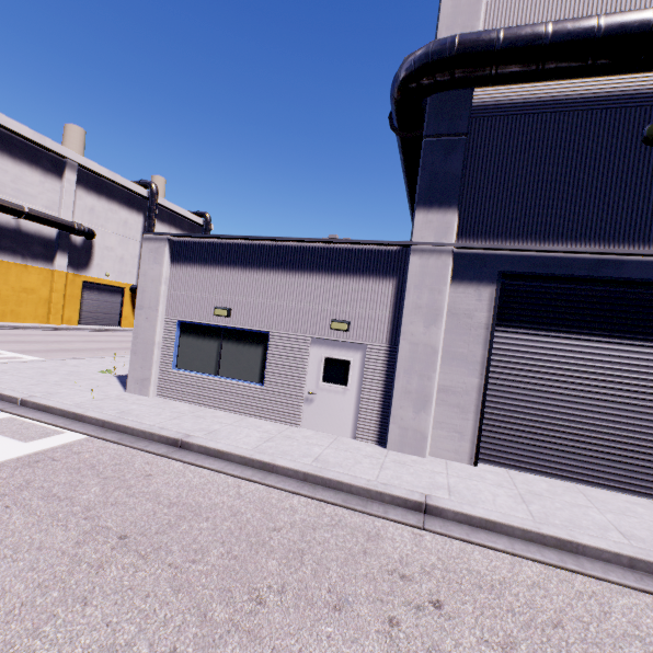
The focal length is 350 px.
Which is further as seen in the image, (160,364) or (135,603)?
(160,364)

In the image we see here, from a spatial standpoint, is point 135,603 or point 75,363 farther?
point 75,363

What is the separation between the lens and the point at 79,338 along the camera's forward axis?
25794 millimetres

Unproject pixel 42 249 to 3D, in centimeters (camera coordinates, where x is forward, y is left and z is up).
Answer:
(3027, 2500, 676)

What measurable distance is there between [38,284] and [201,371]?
29.9 metres

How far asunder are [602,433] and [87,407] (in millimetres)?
11999

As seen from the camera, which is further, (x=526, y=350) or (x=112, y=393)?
(x=112, y=393)

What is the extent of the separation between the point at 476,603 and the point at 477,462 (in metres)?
4.18

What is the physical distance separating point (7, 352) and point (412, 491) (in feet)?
64.7

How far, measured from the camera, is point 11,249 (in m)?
28.1

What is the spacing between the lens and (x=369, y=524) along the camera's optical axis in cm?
548

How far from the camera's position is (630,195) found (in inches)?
290

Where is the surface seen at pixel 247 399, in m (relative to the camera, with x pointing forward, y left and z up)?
(9.69, 2.22, -2.04)

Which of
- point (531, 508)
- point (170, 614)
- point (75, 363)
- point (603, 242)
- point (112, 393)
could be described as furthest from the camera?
point (75, 363)

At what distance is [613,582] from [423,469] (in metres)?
3.21

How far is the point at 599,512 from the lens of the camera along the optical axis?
639 cm

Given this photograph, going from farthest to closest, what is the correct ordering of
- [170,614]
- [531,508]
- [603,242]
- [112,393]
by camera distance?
[112,393]
[603,242]
[531,508]
[170,614]

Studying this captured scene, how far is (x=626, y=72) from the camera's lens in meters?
7.00

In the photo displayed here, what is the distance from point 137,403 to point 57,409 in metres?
1.79

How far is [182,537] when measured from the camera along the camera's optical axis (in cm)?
456

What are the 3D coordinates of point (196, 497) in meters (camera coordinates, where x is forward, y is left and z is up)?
(5.59, 2.11, -2.79)

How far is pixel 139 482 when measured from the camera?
5836mm

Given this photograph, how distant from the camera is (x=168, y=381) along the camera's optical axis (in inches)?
412
